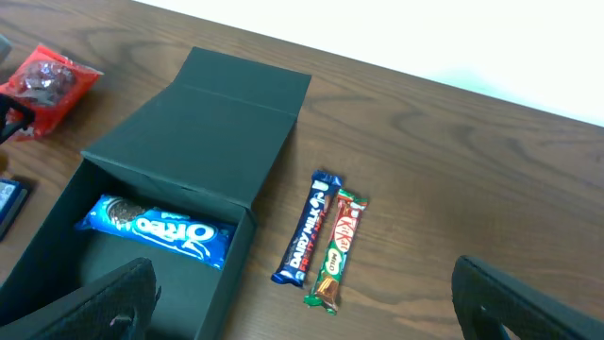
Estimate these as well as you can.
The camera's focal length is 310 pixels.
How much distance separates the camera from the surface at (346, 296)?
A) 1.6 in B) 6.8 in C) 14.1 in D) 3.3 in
C
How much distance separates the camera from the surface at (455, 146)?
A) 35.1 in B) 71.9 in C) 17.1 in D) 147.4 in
C
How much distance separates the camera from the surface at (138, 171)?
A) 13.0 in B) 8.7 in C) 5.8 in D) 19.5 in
A
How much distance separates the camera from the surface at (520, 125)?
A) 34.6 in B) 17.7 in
B
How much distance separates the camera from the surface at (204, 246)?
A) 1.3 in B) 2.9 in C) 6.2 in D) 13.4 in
D
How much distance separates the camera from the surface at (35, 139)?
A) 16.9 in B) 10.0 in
A
